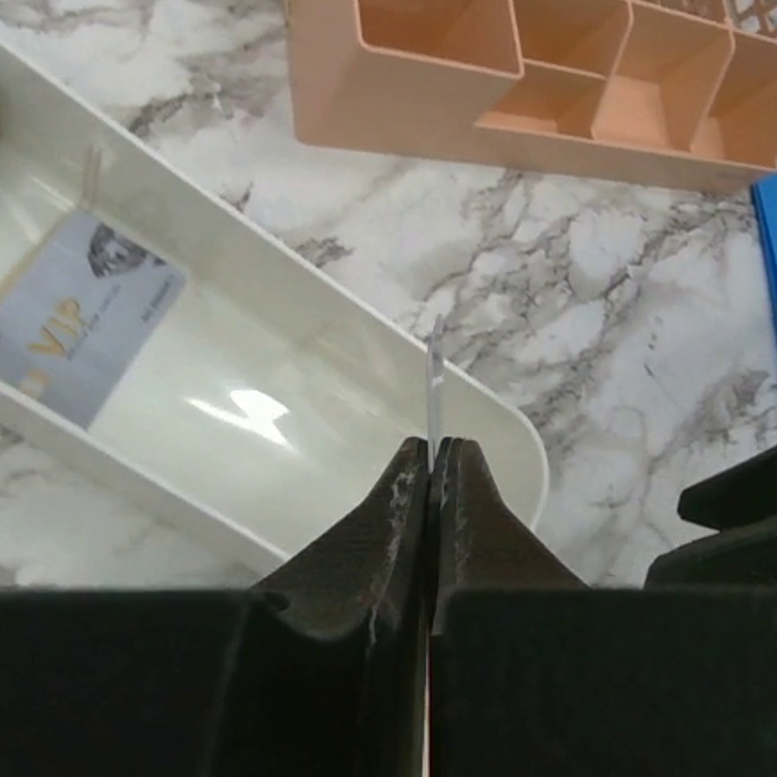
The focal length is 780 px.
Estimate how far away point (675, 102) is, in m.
0.498
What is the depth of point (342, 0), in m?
0.335
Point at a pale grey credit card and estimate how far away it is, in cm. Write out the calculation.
Pixel: (85, 303)
Edges: (18, 277), (133, 356)
Size in the image = √((133 - 18)² + (356 - 277)²) = 140 px
Real size ≈ 5.4 cm
Depth = focal length · real size / size in the image = 780 · 5.4 / 140 = 30.1 cm
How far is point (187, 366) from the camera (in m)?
0.342
